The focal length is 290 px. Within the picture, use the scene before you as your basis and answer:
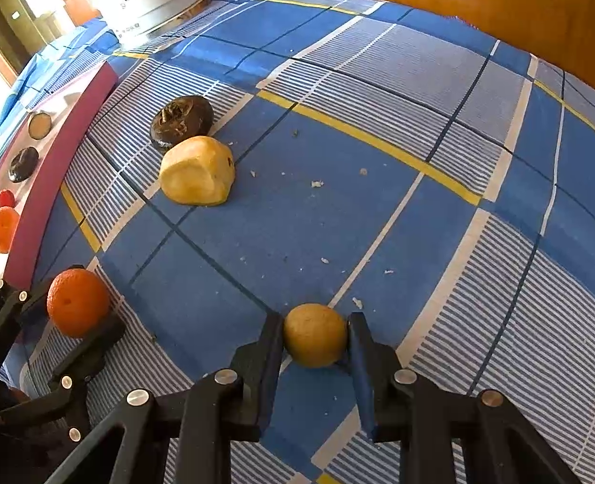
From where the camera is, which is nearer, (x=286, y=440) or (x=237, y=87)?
(x=286, y=440)

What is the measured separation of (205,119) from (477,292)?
183mm

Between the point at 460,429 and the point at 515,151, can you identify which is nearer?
the point at 460,429

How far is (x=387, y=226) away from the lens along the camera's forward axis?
0.138m

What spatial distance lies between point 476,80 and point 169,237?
0.241 metres

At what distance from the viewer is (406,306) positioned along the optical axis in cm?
12.2

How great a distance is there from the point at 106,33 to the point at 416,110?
0.569m

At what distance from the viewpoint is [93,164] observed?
0.196 metres

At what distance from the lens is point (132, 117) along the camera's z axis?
20.9 cm

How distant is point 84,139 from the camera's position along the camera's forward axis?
0.215m

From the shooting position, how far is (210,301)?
0.450 feet

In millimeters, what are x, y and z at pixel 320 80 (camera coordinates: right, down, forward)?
(15, -114, 186)

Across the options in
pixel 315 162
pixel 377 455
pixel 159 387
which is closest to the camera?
pixel 377 455

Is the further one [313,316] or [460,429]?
[313,316]

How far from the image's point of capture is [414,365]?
11.1 centimetres

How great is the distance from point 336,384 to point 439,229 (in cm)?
8.8

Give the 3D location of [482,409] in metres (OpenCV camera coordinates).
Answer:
(0.049, 0.046, 0.058)

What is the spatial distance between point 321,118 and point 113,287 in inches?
6.45

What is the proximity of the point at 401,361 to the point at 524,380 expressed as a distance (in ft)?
0.213

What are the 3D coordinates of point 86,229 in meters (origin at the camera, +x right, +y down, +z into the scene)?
(-0.151, -0.009, 0.170)

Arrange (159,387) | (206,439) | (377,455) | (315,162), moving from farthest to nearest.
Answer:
(315,162), (159,387), (377,455), (206,439)

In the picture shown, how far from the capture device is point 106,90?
0.791 ft

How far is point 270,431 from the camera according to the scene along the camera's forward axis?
10.9 cm
